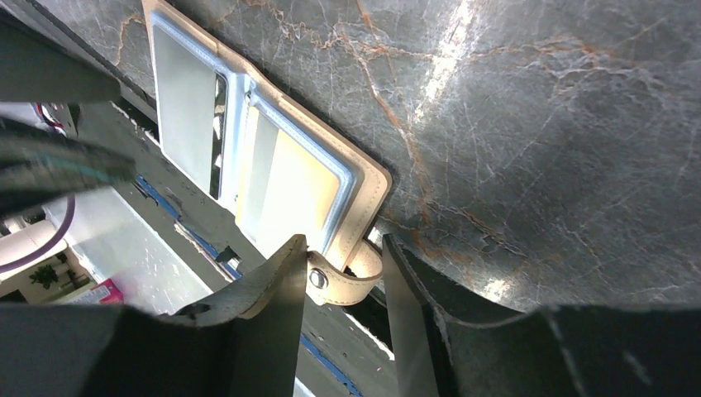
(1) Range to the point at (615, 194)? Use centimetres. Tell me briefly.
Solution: Roughly 9.3 cm.
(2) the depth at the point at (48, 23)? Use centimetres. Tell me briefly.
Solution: Approximately 29.1 cm.
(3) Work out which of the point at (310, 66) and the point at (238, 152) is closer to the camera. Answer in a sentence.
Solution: Pretty sure it's the point at (310, 66).
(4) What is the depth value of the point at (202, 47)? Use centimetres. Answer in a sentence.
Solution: The point at (202, 47) sits about 16.3 cm away.
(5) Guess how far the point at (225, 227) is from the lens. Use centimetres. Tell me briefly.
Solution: Around 24.6 cm.
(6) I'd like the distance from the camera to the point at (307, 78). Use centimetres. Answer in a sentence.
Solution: It's about 14.2 cm away.
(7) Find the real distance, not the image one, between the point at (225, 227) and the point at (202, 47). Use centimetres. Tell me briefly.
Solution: roughly 12.4 cm
